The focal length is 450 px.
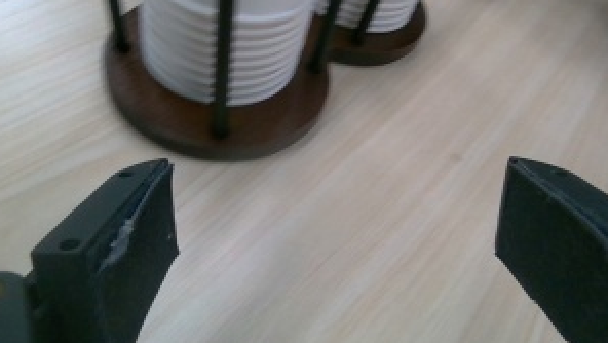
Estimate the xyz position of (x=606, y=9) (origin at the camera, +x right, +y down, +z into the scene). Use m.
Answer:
(0.255, -0.137, 0.374)

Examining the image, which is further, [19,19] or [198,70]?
[19,19]

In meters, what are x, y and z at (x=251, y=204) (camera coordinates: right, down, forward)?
(-0.022, 0.013, 0.183)

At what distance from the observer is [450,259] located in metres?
0.191

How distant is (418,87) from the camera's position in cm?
25.3

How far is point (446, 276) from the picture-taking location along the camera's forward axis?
18.6 cm

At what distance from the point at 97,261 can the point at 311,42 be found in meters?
0.190

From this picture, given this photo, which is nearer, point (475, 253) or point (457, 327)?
point (457, 327)

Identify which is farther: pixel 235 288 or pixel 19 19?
pixel 19 19

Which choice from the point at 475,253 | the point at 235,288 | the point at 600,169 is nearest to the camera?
the point at 235,288

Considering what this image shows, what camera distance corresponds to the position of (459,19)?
305 mm

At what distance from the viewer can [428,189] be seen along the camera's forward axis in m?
0.210

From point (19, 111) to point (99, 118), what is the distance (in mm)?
31

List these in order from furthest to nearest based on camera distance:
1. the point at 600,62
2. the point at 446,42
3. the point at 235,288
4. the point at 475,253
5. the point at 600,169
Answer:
the point at 600,62 > the point at 446,42 > the point at 600,169 > the point at 475,253 > the point at 235,288

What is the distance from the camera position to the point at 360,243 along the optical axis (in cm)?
18.5

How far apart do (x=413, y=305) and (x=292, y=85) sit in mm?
111

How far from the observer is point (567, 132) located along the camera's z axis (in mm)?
263

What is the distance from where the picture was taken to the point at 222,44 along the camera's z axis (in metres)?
0.142

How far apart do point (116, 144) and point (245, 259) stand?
7.3 cm

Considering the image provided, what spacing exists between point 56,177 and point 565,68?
313 mm

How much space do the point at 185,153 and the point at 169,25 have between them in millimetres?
51

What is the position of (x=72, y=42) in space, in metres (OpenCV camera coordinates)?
(-0.111, -0.062, 0.209)

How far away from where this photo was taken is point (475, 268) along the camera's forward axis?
0.192 m
